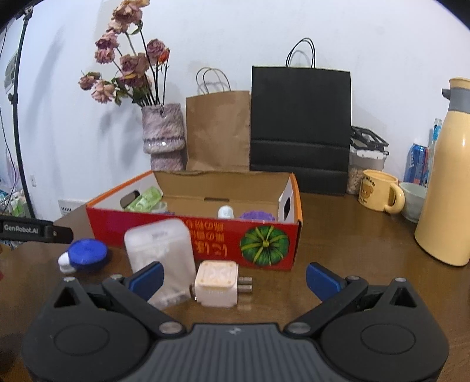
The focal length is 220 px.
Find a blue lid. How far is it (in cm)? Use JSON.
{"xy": [87, 252], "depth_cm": 25.8}
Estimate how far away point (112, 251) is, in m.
0.303
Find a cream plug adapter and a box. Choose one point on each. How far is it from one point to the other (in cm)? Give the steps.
Cream plug adapter: at (217, 283), depth ≈ 20.5 cm
Box: at (264, 240), depth ≈ 25.0 cm
Difference in the image plane ≈ 6.3 cm
Depth difference = 25.0 - 20.5 = 4.5 cm
Distance = sqrt(difference in the image plane^2 + depth difference^2) = sqrt(6.3^2 + 4.5^2) = 7.7 cm
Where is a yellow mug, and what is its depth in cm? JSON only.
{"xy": [379, 193], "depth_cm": 41.6}
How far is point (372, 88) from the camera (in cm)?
47.8
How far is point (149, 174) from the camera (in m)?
0.477
